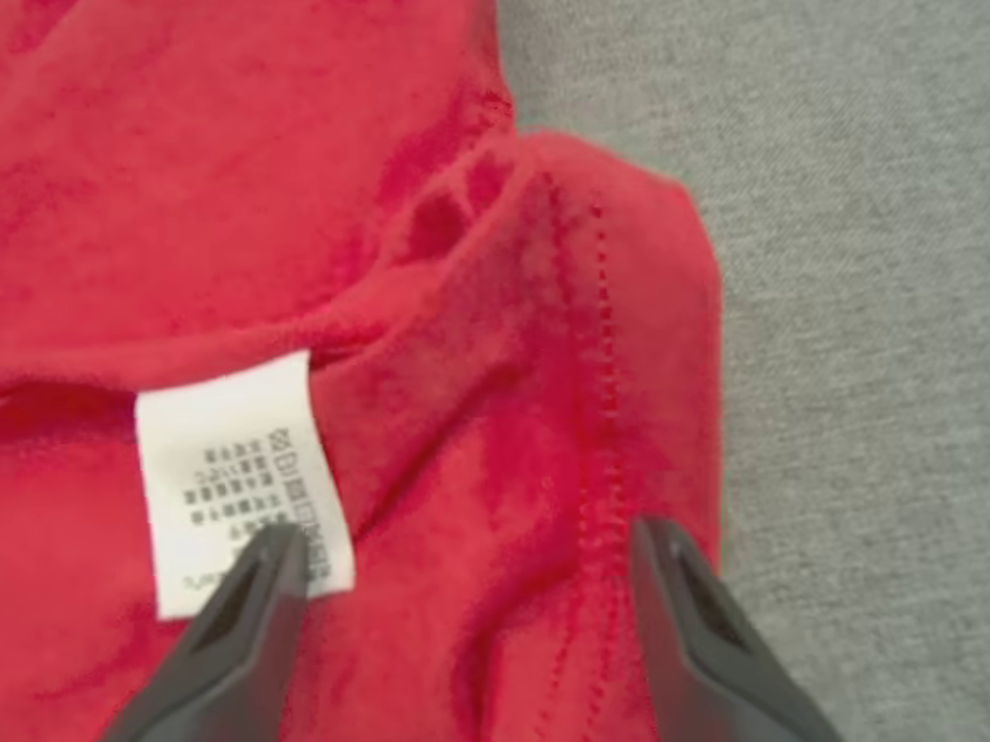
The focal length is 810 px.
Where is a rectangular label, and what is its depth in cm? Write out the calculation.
Pixel: (222, 469)
Endpoints: (147, 500), (329, 471)
Span in pixels = √((329 - 147)² + (500 - 471)²) = 184 px
Actual span ≈ 2.6 cm
Depth = focal length · actual span / span in pixels = 810 · 2.6 / 184 = 11.4 cm
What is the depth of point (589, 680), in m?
0.10
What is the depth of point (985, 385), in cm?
11.1
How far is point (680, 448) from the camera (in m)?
0.10
